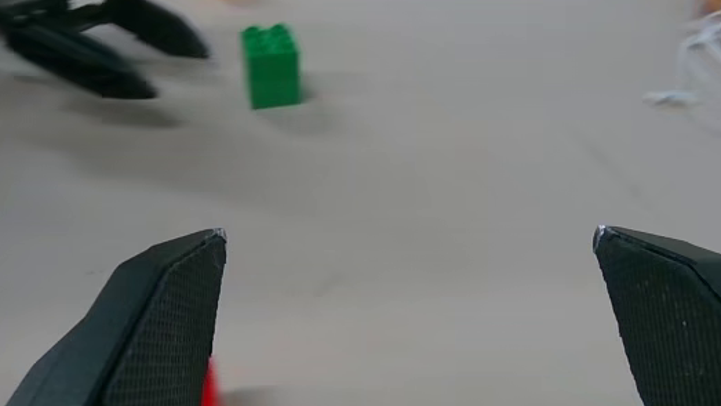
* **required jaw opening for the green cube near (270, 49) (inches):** 1.2
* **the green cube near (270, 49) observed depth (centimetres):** 31.4
